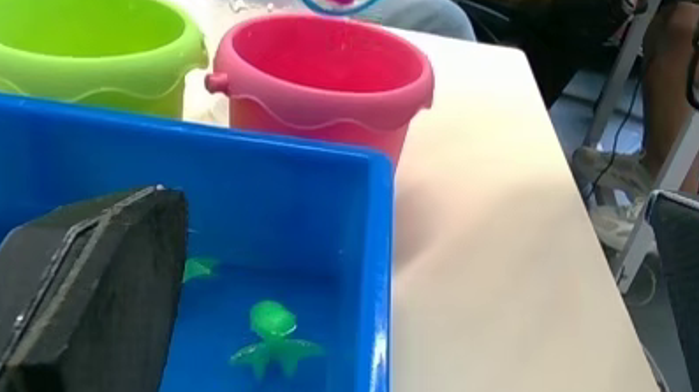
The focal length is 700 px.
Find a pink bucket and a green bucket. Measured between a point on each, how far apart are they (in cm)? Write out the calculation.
Pink bucket: pixel (289, 62), depth ≈ 41.2 cm
Green bucket: pixel (87, 44), depth ≈ 40.0 cm
Offset in the image plane ≈ 11.6 cm
Depth offset = 41.2 - 40.0 = 1.2 cm
Total distance = √(offset in the image plane² + depth offset²) = √(11.6² + 1.2²) = 11.7 cm
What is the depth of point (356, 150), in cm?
30.7
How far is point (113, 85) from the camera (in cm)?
31.8
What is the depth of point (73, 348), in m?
0.060
